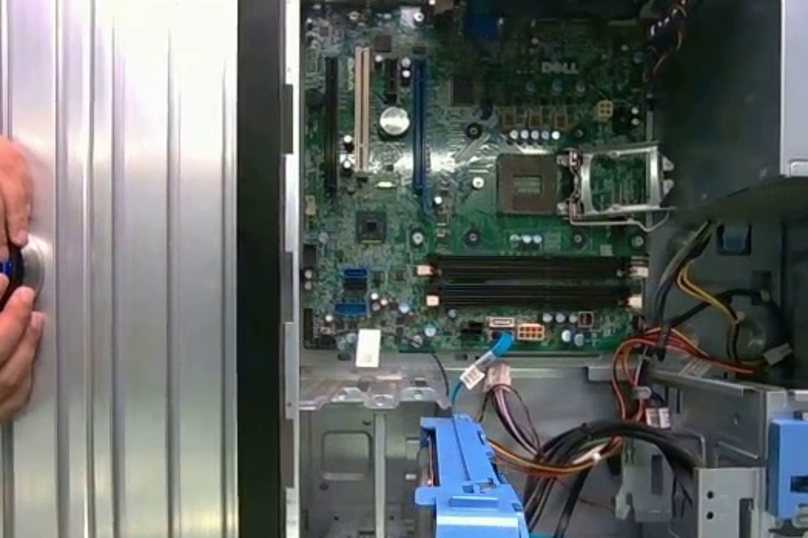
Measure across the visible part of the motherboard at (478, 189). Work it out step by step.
Actual span ≈ 23.0 cm
Edge pixels: (476, 349), (481, 19)
Span in the image = √((481 - 476)² + (349 - 19)²) = 330 px
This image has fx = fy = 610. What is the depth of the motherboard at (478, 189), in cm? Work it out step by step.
Distance from the camera = focal length × actual span / span in the image = 610 × 23.0 / 330 = 42.5 cm
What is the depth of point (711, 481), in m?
0.29
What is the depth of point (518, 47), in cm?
42.7
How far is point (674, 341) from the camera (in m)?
0.40
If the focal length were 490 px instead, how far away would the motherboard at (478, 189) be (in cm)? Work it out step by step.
Distance from the camera = focal length × actual span / span in the image = 490 × 23.0 / 330 = 34.2 cm
